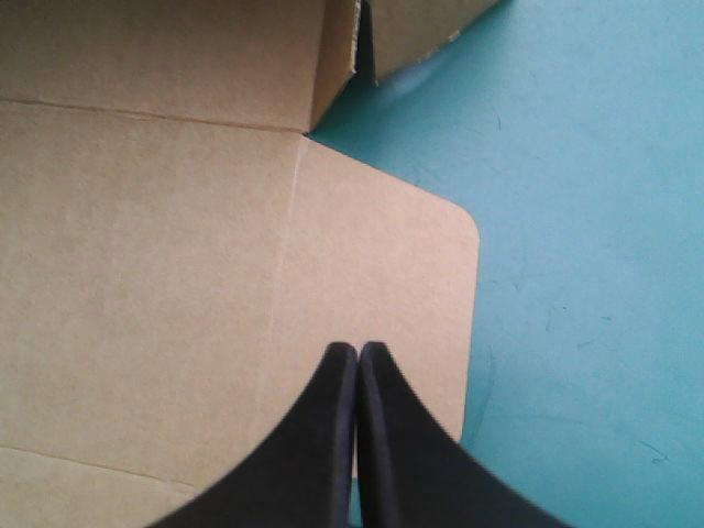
Prompt: Quick sanity check: the spot at (524, 263) more than 40cm out from the camera?
Response: No

Prompt: So how far is the spot at (538, 156) from the spot at (103, 435), in centimetres?
Response: Around 25.7cm

Prompt: What is the distance between the camera and the spot at (470, 173), in centimetres?
Response: Around 27.7cm

Prompt: How much is the distance from the spot at (524, 263) to the spot at (470, 173), in centimetres?
Response: Around 5.2cm

Prompt: depth of the spot at (125, 36)
Measure in centimetres.
Response: Around 30.4cm

